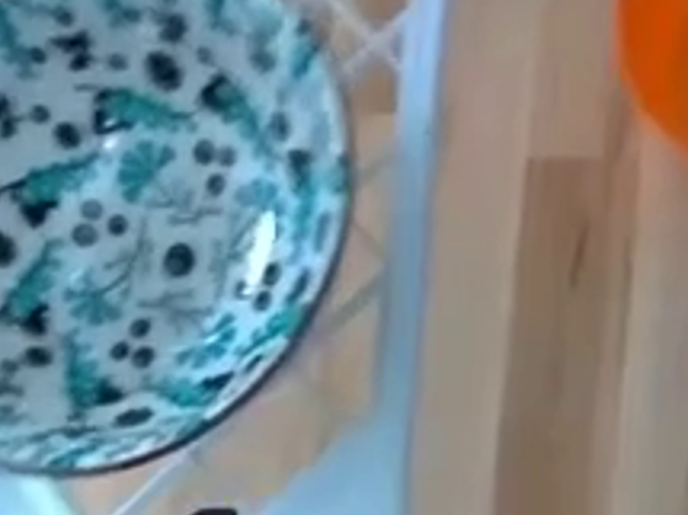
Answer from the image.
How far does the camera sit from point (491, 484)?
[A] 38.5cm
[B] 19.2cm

A

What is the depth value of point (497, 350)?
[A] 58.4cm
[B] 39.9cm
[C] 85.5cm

B

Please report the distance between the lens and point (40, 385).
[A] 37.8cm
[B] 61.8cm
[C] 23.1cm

C

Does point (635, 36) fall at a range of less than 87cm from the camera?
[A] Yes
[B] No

A

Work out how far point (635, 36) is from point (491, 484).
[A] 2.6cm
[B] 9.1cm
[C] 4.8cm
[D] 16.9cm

D

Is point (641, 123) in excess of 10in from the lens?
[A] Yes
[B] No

A

